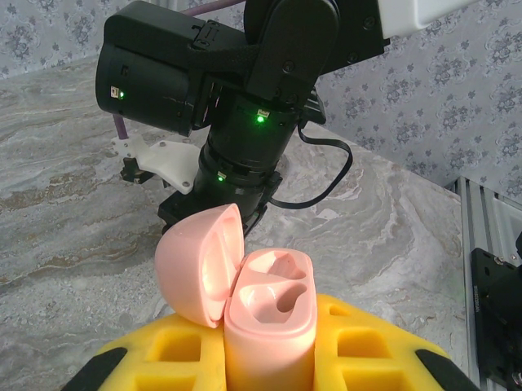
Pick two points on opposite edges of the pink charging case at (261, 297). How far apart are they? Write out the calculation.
True span ≈ 3.3 cm
Endpoints: (164, 297), (316, 297)
Apparent span = 316 - 164 = 152 px
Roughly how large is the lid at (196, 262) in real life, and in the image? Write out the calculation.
True span ≈ 2.8 cm
Endpoints: (177, 313), (217, 207)
Apparent span = √((217 - 177)² + (313 - 207)²) = 113 px
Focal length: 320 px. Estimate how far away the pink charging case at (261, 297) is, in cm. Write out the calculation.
Distance from the camera = focal length · true span / apparent span = 320 · 3.3 / 152 = 6.9 cm
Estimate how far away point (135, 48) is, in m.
0.183
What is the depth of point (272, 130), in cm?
20.6
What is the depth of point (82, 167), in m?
0.390
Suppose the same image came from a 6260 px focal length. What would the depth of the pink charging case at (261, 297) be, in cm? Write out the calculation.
Distance from the camera = focal length · true span / apparent span = 6260 · 3.3 / 152 = 135.9 cm
